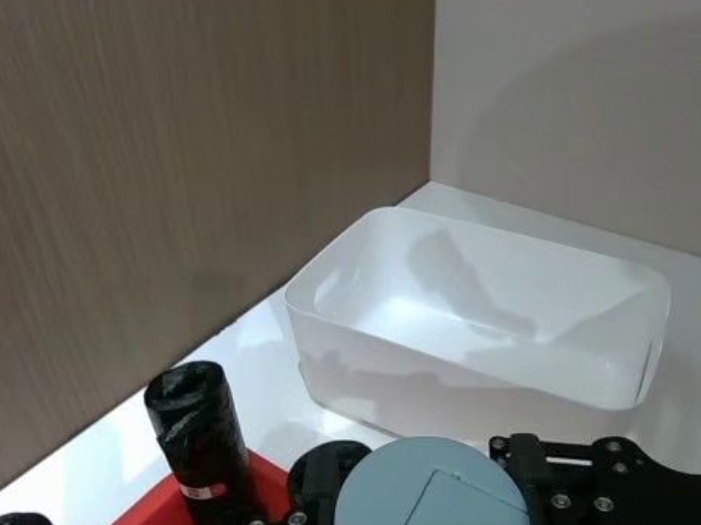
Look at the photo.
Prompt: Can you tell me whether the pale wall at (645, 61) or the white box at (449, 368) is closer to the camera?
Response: The white box

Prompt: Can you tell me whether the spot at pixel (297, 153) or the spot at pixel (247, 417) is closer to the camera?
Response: The spot at pixel (247, 417)

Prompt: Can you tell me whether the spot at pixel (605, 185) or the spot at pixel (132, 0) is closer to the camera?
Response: The spot at pixel (132, 0)

